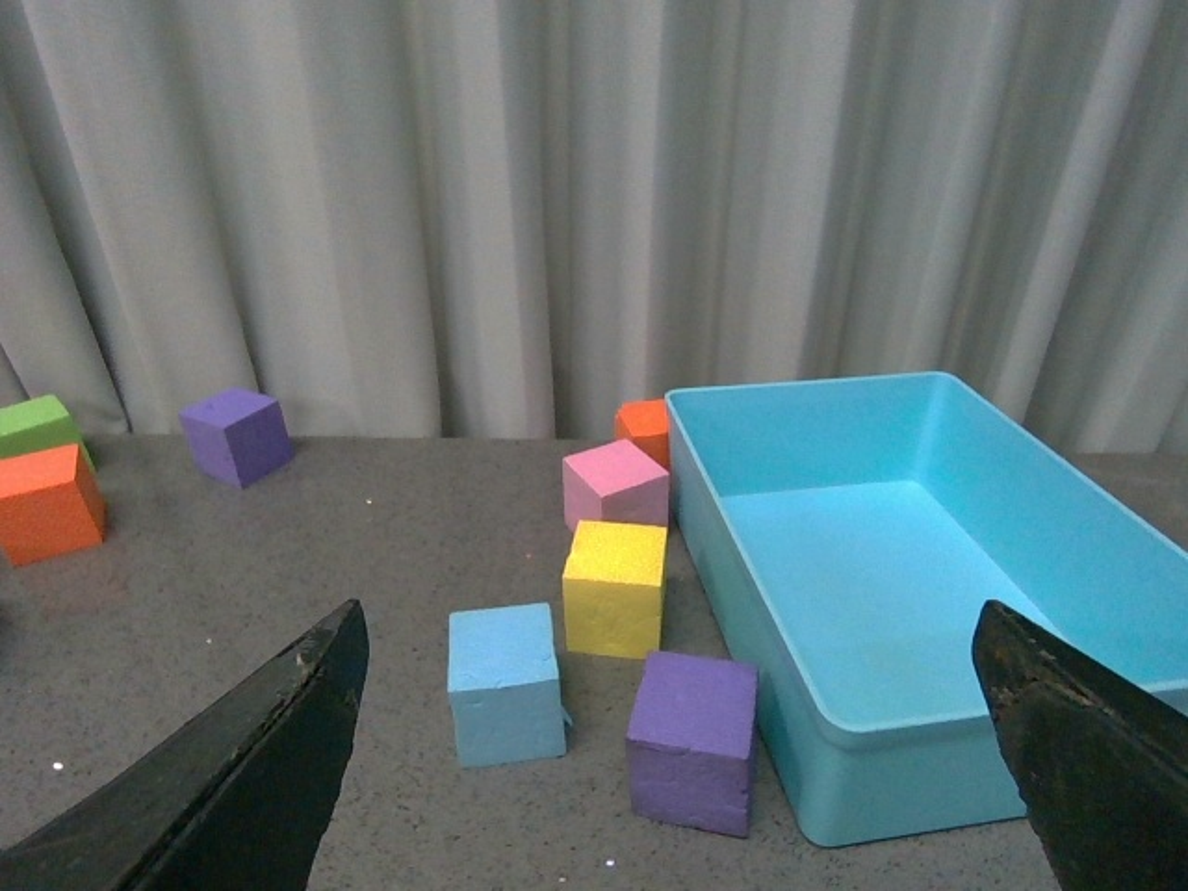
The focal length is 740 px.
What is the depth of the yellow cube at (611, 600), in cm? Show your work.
Physical size ≈ 8.1 cm
Edges: (608, 654), (616, 525)
Size in the image = √((616 - 608)² + (654 - 525)²) = 129 px
Distance from the camera = focal length · physical size / size in the image = 740 · 8.1 / 129 = 46.5 cm
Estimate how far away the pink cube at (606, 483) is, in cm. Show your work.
Physical size ≈ 8.0 cm
Edges: (563, 485), (669, 481)
Size in the image = √((669 - 563)² + (485 - 481)²) = 106 px
Distance from the camera = focal length · physical size / size in the image = 740 · 8.0 / 106 = 55.8 cm
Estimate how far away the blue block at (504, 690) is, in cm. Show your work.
Physical size ≈ 8.2 cm
Edges: (494, 609), (513, 762)
Size in the image = √((513 - 494)² + (762 - 609)²) = 154 px
Distance from the camera = focal length · physical size / size in the image = 740 · 8.2 / 154 = 39.4 cm
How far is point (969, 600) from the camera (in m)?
0.509
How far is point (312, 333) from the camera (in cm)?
68.7
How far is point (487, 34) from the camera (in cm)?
54.1
